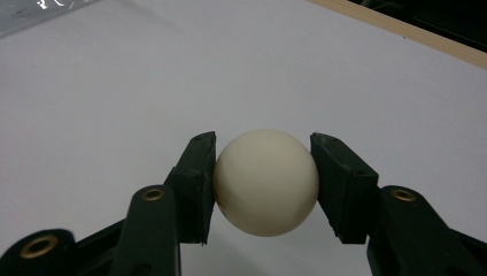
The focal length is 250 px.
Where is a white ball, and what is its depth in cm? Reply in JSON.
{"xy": [265, 185], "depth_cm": 7.4}
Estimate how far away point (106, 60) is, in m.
0.243
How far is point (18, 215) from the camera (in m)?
0.154
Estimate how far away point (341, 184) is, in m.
0.072
